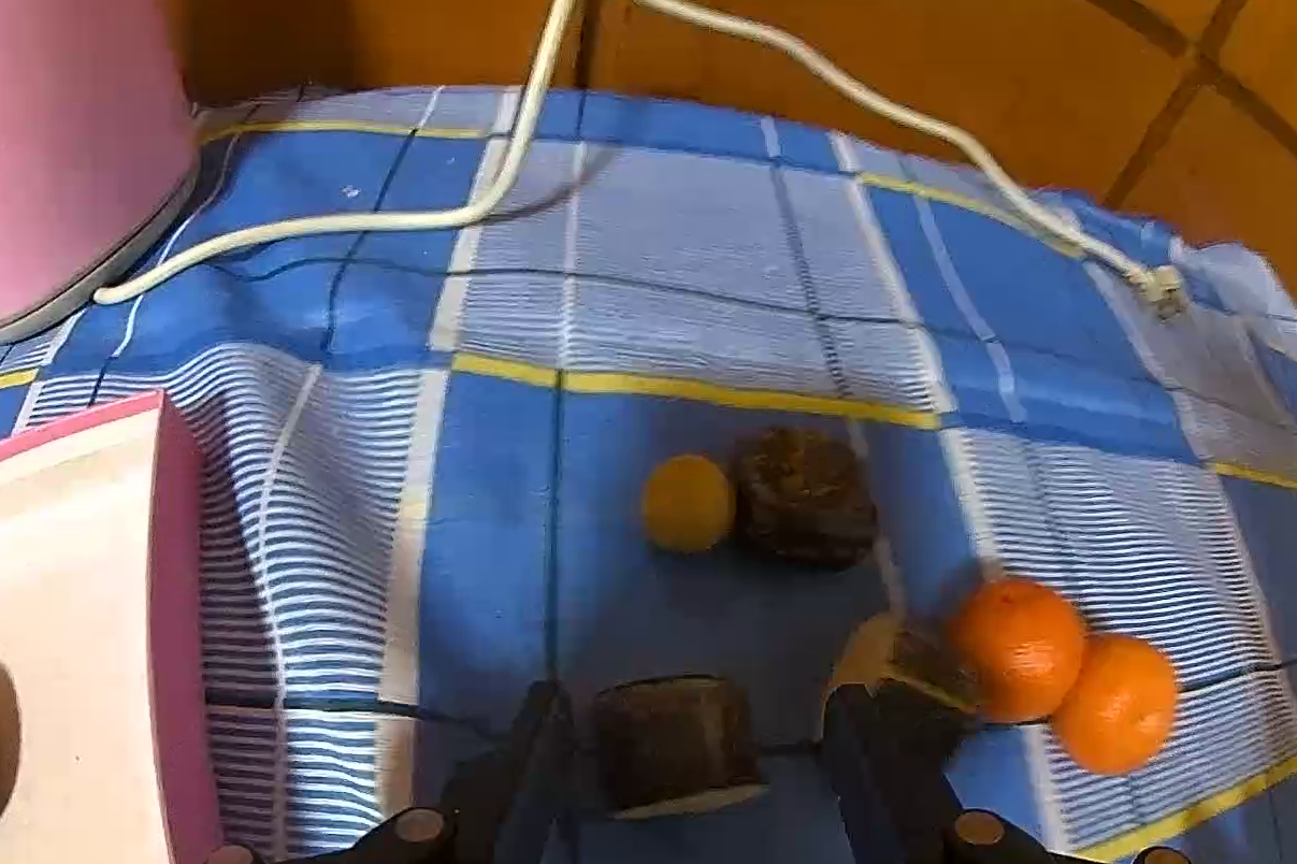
<question>Which is shorter in length in real life, the yellow fruit seen at [686, 500] or the dark brown fruit seen at [805, 505]?</question>
<answer>The yellow fruit</answer>
<question>what's the camera-frame offset from the dark brown fruit seen at [805, 505] to the yellow fruit seen at [686, 500] (left/right, up/down, forward/back)? A rough figure will do.</question>
<answer>Left 30 mm, then up 1 mm, then back 6 mm</answer>
